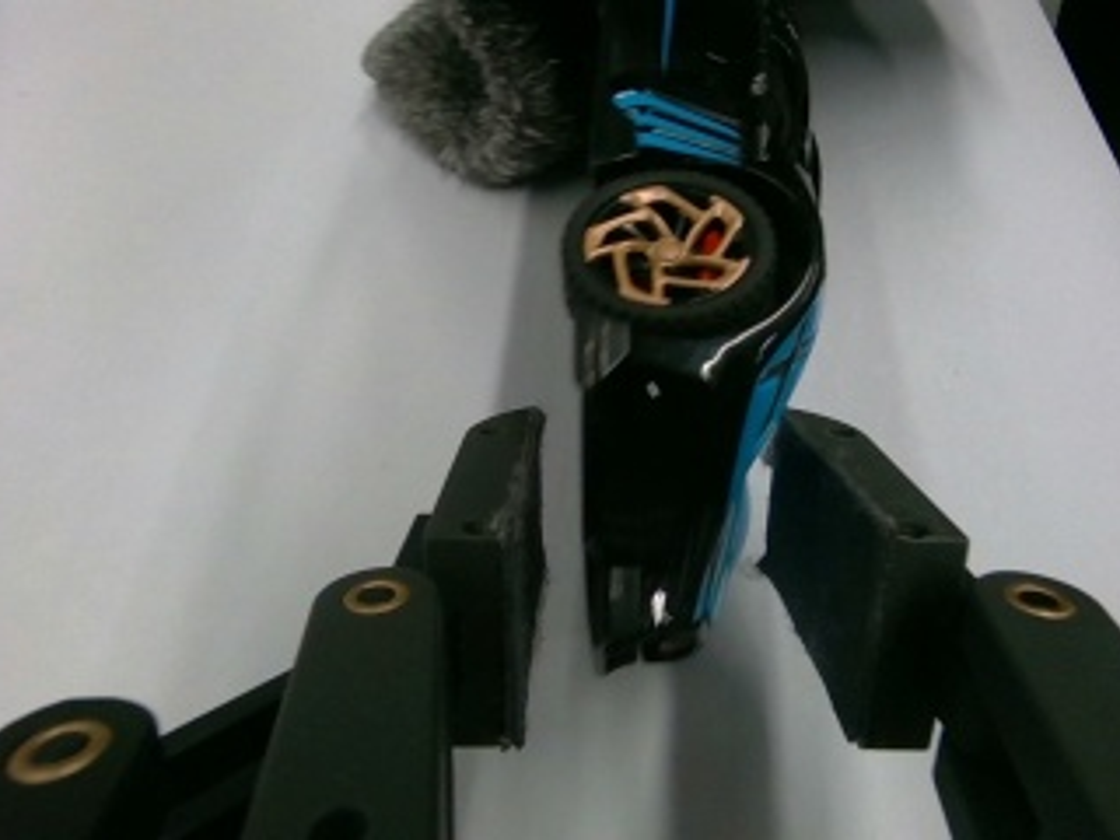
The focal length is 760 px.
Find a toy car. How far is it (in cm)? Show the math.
Location: (691, 253)
Endpoints: (575, 334), (810, 334)
Size in pixels = 810 - 575 = 235 px
True size ≈ 2.2 cm
Distance from the camera = focal length · true size / size in pixels = 760 · 2.2 / 235 = 7.1 cm
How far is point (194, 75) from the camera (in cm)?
19.5
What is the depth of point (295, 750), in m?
0.050
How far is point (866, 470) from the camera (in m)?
0.081
